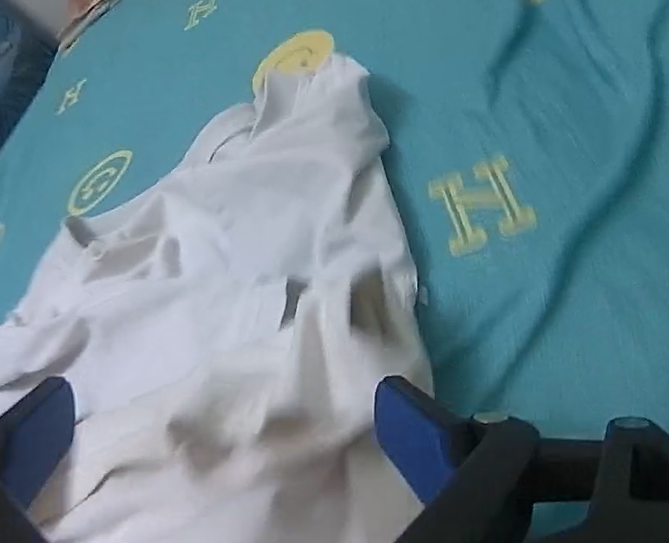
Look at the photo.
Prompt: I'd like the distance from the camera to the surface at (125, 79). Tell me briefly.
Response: In this image, the depth of the surface at (125, 79) is roughly 24.6 in.

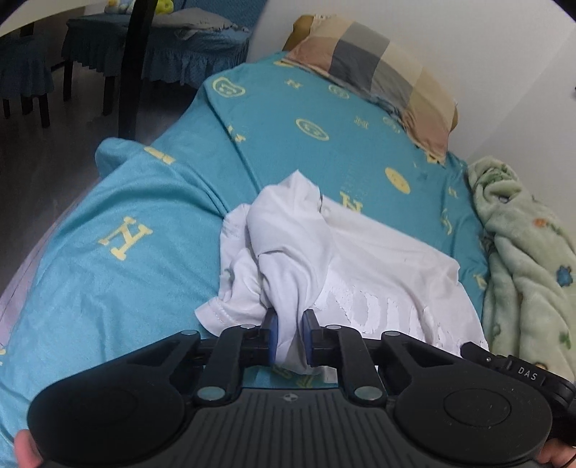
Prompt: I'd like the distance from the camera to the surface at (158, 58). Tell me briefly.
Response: In this image, the depth of the surface at (158, 58) is roughly 27.0 in.

